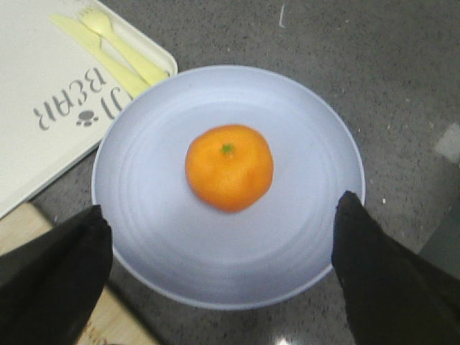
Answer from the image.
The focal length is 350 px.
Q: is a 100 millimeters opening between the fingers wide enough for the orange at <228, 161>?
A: yes
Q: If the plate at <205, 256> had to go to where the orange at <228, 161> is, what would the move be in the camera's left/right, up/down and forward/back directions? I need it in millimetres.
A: 20 millimeters to the right, 79 millimeters up, 25 millimeters back
